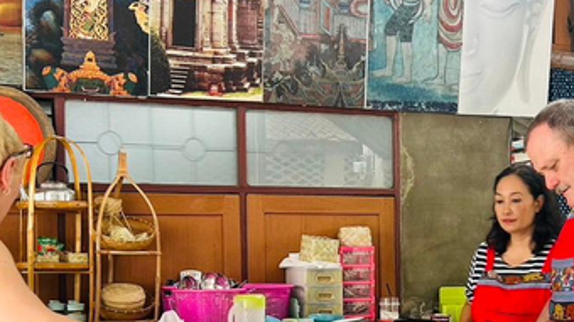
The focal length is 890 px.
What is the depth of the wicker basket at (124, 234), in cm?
466.4
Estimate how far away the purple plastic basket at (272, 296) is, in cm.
514.8
